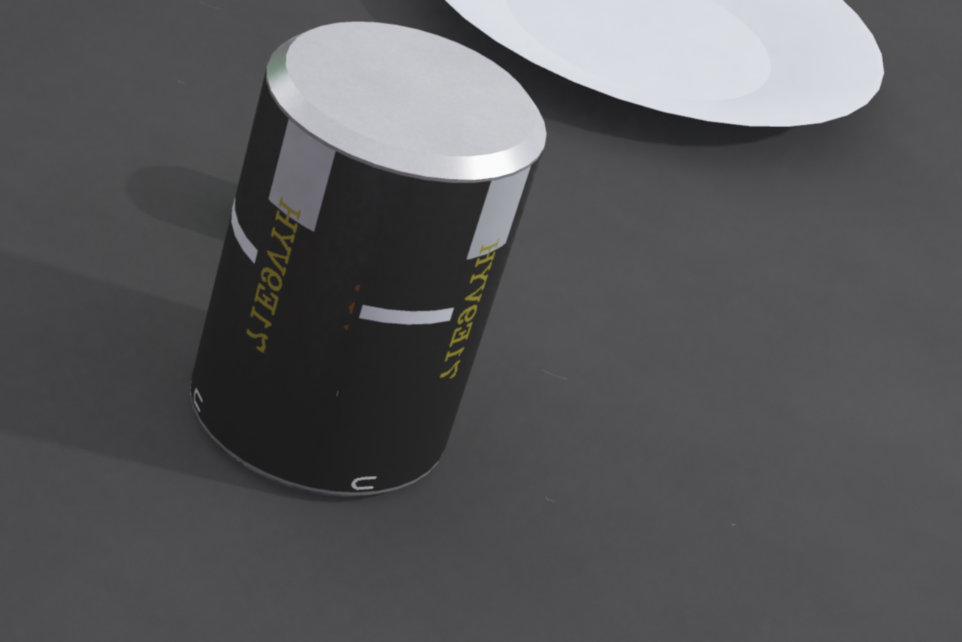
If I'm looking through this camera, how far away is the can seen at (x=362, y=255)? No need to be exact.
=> 0.55 meters
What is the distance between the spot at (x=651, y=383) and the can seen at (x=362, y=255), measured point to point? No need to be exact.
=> 0.16 meters
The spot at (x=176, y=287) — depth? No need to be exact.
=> 0.66 meters
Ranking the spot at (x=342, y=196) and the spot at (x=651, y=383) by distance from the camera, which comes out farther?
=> The spot at (x=651, y=383)
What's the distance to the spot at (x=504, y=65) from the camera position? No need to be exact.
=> 0.83 meters
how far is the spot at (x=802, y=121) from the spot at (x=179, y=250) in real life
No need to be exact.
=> 0.26 meters
